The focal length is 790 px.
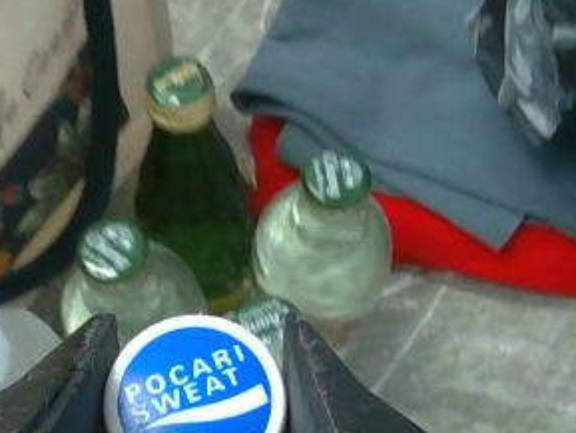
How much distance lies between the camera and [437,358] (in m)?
0.452

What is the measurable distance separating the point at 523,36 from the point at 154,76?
0.170 meters

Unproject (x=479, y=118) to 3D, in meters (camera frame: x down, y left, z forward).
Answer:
(-0.057, -0.111, 0.469)

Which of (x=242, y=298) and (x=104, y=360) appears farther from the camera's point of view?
(x=242, y=298)

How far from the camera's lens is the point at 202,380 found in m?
0.125

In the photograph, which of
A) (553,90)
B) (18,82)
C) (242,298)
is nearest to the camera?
(18,82)

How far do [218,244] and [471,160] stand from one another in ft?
0.536

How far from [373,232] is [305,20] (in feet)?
0.687

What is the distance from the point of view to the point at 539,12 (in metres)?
0.349

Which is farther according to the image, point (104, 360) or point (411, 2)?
point (411, 2)

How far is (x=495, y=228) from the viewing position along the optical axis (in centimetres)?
44.2

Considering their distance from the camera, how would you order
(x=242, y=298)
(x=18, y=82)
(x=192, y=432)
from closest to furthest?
(x=192, y=432) → (x=18, y=82) → (x=242, y=298)

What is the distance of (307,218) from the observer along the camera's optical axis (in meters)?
0.321

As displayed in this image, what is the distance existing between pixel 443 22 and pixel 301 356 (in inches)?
16.13

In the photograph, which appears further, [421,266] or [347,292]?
[421,266]

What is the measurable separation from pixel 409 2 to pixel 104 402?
42.1 centimetres

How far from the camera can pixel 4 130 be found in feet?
1.016

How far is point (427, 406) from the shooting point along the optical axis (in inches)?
17.26

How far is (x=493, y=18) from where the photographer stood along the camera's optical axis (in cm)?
39.0

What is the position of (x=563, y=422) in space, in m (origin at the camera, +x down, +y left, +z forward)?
(0.113, -0.151, 0.438)

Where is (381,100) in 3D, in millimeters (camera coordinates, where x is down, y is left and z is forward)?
(-70, -56, 483)

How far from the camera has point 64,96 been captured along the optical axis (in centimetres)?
35.6

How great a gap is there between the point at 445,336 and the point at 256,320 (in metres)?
0.210
